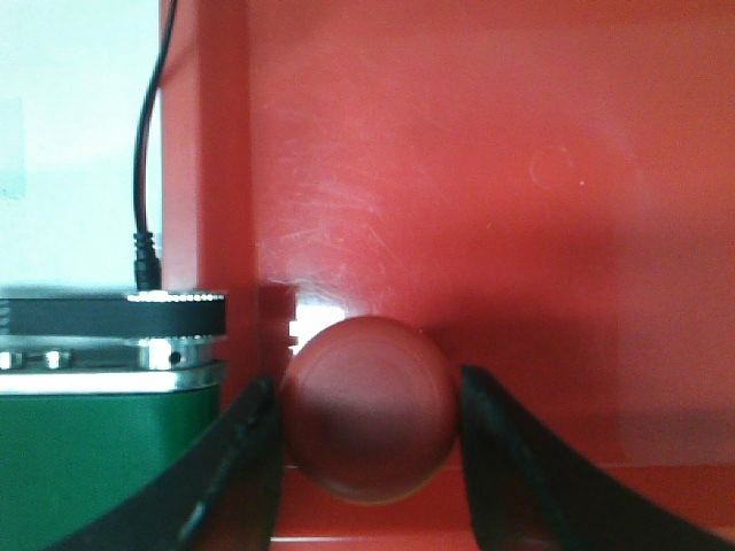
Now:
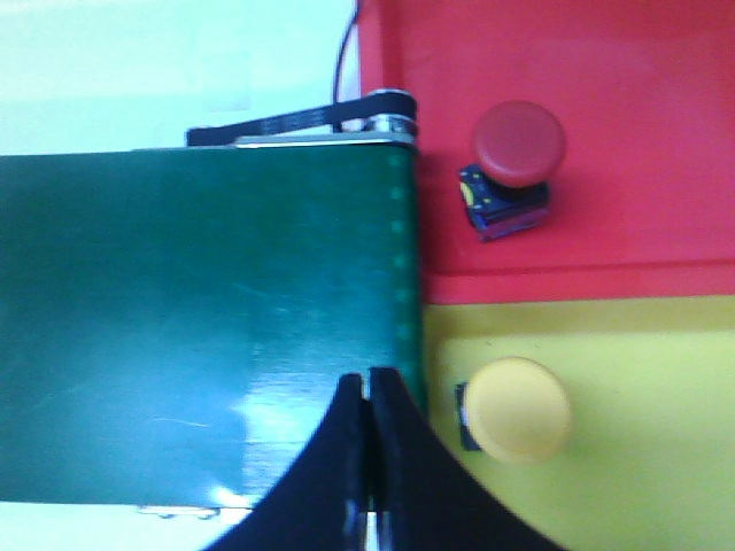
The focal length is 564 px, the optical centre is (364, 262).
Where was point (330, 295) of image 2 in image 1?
out of view
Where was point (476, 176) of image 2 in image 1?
hidden
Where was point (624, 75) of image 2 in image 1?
[578, 152]
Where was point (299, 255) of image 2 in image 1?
out of view
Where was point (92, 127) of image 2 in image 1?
out of view
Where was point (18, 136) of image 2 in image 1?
out of view
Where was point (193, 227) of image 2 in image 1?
out of view
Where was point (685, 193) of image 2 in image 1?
[648, 353]
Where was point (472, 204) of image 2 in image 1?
hidden
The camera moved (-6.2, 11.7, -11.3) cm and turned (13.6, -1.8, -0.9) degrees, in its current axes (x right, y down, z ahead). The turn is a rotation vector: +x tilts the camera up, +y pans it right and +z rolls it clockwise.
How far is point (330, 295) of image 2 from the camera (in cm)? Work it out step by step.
In image 1: out of view, so can't triangulate
Estimated depth ≈ 23.1 cm
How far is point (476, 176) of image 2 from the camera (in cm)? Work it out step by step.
In image 1: hidden, so can't triangulate
Estimated depth ≈ 27.0 cm
